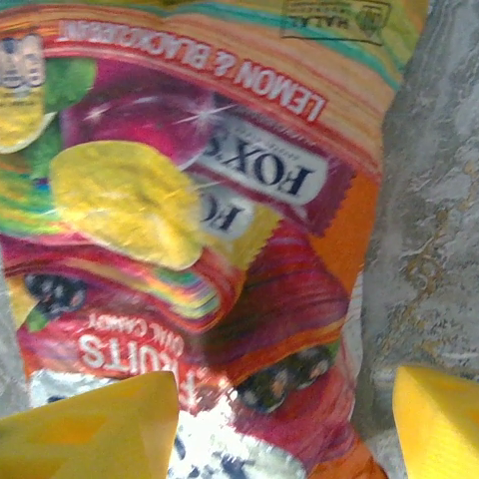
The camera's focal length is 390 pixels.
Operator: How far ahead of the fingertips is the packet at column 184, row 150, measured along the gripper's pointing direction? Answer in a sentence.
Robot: Moving straight along its axis, the tool tip reaches the level of the packet at column 184, row 150 after 2.7 cm.
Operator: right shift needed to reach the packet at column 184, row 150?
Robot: No.
